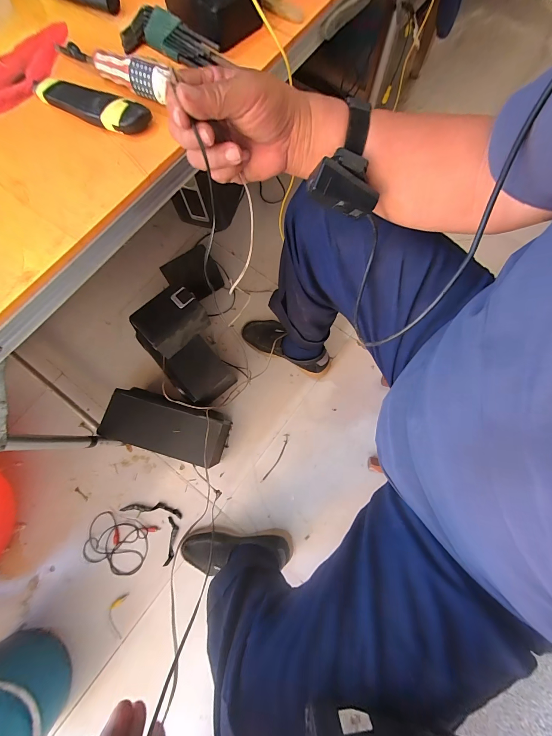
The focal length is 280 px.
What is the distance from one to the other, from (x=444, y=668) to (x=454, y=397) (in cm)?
25.4

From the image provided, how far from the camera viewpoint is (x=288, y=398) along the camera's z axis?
2.652 ft

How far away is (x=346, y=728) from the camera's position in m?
0.206

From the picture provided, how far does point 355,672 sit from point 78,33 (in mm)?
796

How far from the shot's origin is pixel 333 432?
76.6 centimetres

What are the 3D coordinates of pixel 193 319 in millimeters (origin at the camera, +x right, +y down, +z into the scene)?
(-187, -110, 630)

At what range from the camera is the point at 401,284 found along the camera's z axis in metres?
0.360

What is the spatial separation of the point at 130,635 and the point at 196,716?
0.238m

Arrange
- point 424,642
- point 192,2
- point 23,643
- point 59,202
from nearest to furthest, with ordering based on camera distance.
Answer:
point 424,642 < point 59,202 < point 192,2 < point 23,643

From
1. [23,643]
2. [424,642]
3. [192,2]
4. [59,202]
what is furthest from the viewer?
[23,643]

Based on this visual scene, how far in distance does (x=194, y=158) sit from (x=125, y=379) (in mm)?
658

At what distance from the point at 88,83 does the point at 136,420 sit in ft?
1.873

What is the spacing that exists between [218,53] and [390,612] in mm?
664

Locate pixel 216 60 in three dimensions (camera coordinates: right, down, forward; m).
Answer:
(-0.074, -0.382, 0.346)

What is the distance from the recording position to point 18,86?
343 millimetres

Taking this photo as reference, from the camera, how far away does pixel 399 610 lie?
0.910 ft

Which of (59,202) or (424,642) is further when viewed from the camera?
(59,202)

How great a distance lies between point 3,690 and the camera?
1.594 ft

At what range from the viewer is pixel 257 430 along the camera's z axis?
0.785 metres

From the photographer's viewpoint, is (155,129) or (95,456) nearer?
(155,129)

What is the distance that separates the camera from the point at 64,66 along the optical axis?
349mm

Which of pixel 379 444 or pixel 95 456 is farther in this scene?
pixel 95 456

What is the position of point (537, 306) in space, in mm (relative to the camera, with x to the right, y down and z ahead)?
(158, -37, 168)
